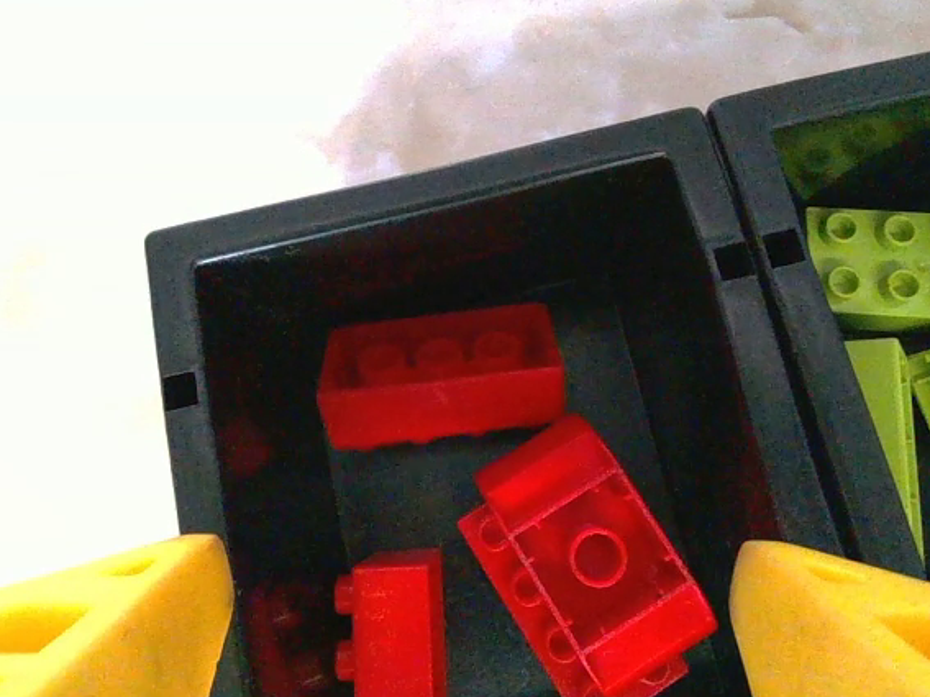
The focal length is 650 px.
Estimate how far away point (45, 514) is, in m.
0.20
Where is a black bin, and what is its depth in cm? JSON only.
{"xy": [610, 225], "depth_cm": 16.1}
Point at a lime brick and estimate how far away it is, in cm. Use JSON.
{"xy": [899, 269], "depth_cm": 17.8}
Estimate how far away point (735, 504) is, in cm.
13.9
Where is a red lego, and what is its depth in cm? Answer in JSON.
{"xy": [607, 605], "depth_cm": 14.8}
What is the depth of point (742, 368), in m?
0.12
